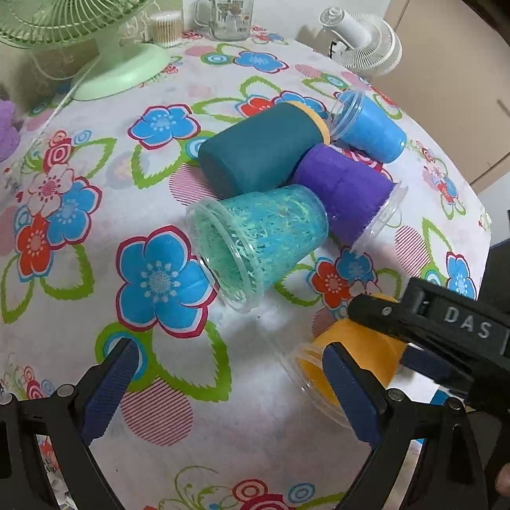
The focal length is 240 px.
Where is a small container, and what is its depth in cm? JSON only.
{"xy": [356, 121], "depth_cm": 18.1}
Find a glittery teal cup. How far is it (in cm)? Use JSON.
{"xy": [249, 239], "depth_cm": 12.5}
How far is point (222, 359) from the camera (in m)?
0.173
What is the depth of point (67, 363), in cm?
16.4
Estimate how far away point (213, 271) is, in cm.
18.4
